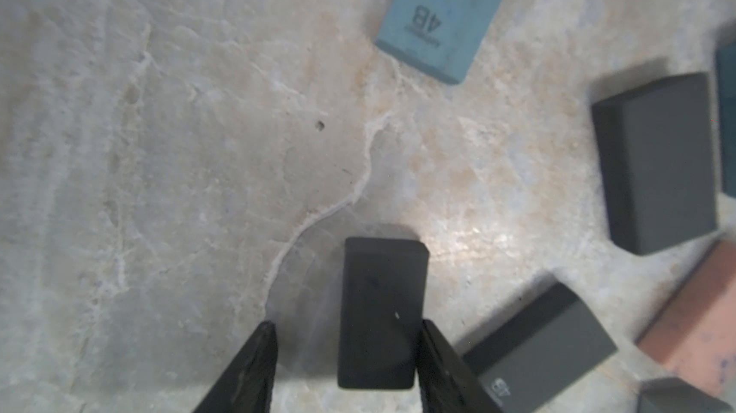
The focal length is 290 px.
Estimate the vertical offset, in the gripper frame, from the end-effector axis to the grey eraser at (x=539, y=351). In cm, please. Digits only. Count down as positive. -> +0.1
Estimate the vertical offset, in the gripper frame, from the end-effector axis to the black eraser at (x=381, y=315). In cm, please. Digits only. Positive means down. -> -1.3
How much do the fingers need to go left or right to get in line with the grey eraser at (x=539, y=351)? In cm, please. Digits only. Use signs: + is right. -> +6.0
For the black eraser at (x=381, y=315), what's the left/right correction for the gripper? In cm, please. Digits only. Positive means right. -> +1.0
